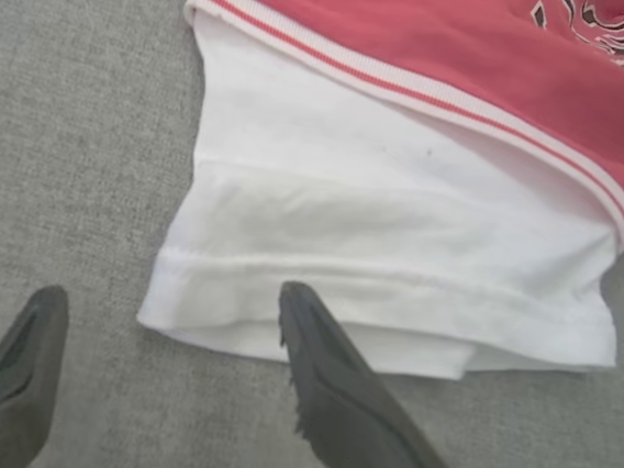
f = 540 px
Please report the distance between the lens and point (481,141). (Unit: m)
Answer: Somewhere near 0.185 meters.
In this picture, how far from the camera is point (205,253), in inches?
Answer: About 4.5 inches from the camera.
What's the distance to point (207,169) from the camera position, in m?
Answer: Point (207,169) sits about 0.125 meters away.
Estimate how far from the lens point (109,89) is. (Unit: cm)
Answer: The depth is 13.4 centimeters.
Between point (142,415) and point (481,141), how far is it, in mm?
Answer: approx 134 millimeters
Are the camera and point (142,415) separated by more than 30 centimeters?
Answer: No.
